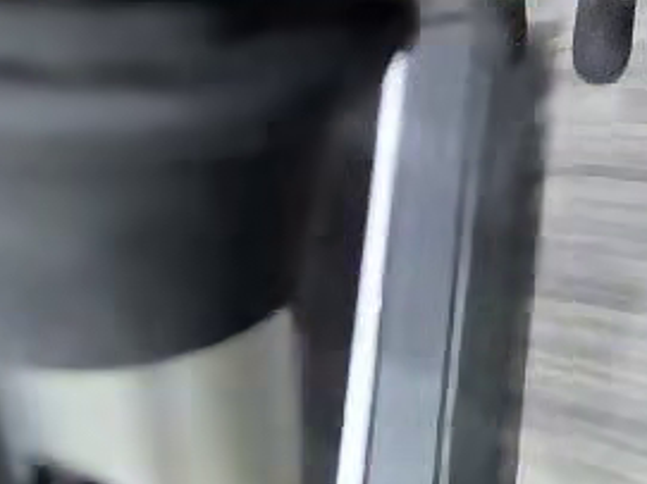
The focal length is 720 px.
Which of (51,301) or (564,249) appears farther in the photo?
(564,249)

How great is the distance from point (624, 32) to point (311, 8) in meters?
0.121

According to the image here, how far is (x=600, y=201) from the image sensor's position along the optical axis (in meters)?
0.619

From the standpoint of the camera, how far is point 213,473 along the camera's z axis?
10.4 cm

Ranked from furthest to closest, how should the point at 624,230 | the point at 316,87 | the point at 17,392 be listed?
the point at 624,230, the point at 17,392, the point at 316,87

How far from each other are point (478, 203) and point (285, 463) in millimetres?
459

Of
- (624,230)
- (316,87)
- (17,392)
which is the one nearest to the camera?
(316,87)

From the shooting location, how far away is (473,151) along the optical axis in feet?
1.820

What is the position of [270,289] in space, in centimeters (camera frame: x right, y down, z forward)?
(-0.6, 0.6, 9.3)

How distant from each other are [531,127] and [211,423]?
0.616 meters

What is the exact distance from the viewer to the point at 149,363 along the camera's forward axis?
0.090 m

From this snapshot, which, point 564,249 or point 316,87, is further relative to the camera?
point 564,249

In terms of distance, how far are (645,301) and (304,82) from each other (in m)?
0.599

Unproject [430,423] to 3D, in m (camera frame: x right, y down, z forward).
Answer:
(0.086, 0.142, 0.586)

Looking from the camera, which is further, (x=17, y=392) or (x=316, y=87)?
(x=17, y=392)

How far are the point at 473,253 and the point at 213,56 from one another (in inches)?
19.95

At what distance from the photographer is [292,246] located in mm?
92

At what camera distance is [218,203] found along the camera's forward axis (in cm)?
7.8

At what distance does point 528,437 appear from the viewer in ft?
2.235

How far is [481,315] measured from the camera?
1.915ft

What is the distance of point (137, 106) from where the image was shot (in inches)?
2.65

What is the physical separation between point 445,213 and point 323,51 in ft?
1.677

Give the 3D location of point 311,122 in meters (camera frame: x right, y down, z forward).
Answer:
(-0.001, -0.012, 0.074)
